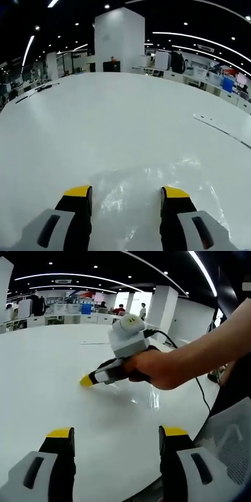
> For the log: distance between the bag at 156,399 and the spot at 44,319?
A: 238.2 cm
B: 155.6 cm
C: 364.6 cm
D: 558.0 cm
A
> What depth does the camera see the bag at 156,399 at?
A: 20.5 cm
B: 31.0 cm
C: 46.9 cm
B
> Estimate how far from the lens the spot at 118,439 is.
A: 34.6 cm
B: 18.6 cm
B
> How far is the spot at 71,309 from me, looking through this camera?
A: 200.6 cm
B: 125.5 cm
A
